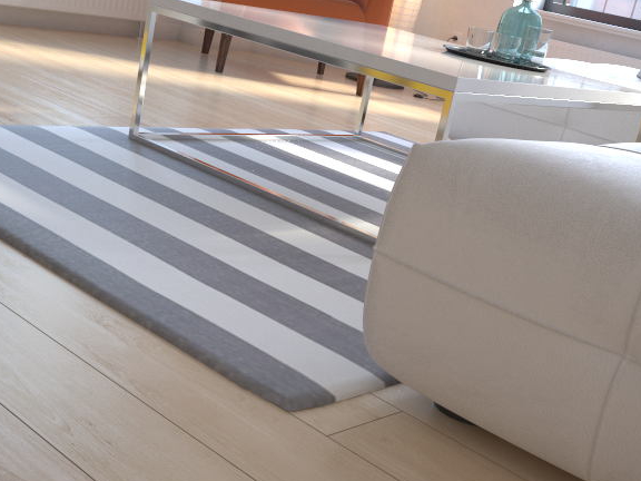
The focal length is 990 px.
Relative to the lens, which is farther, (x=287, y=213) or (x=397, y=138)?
(x=397, y=138)

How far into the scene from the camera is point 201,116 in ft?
12.0

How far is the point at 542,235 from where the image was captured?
1.31 meters

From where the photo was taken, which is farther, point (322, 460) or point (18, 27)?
point (18, 27)

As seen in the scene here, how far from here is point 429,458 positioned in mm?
1393

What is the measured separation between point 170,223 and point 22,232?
0.37 metres

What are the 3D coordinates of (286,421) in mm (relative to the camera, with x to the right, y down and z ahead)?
(-49, 260, 1408)

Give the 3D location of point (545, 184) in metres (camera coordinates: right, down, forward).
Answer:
(0.30, -0.08, 1.34)

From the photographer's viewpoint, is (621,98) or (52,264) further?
(621,98)

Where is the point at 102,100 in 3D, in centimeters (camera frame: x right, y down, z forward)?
(-78, -50, 354)

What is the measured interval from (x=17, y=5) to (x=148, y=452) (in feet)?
13.9

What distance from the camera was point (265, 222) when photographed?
2.37 meters

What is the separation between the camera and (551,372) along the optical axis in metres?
1.31

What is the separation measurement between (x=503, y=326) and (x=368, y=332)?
9.8 inches

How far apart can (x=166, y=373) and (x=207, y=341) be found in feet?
0.44

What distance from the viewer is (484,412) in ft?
4.60

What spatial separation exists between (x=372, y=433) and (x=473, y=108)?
2.61 meters

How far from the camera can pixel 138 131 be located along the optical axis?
308cm

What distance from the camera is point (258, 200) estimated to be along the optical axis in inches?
101

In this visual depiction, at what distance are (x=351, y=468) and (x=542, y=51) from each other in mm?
1925

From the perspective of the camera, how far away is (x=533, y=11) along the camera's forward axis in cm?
300

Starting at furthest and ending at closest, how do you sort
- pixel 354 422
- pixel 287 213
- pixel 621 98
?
pixel 621 98, pixel 287 213, pixel 354 422

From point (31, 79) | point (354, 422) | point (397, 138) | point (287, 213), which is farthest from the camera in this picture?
point (397, 138)
